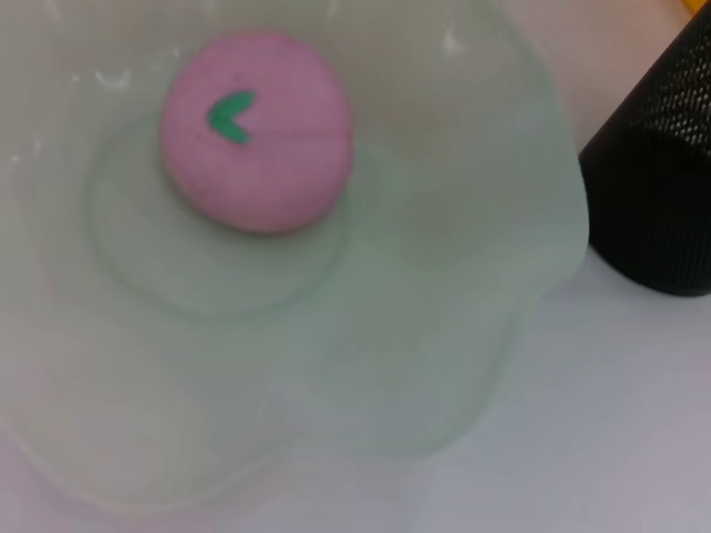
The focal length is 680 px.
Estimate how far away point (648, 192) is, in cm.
23.7
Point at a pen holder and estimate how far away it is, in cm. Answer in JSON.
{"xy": [656, 200], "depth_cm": 23.5}
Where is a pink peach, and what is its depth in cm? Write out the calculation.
Location: (257, 127)
Edges: (255, 33), (255, 231)
Size in pixels = 231 - 33 = 198 px
Physical size ~ 6.5 cm
Depth = focal length * physical size / size in pixels = 680 * 6.5 / 198 = 22.3 cm
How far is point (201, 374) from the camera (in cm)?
21.1
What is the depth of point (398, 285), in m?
0.23
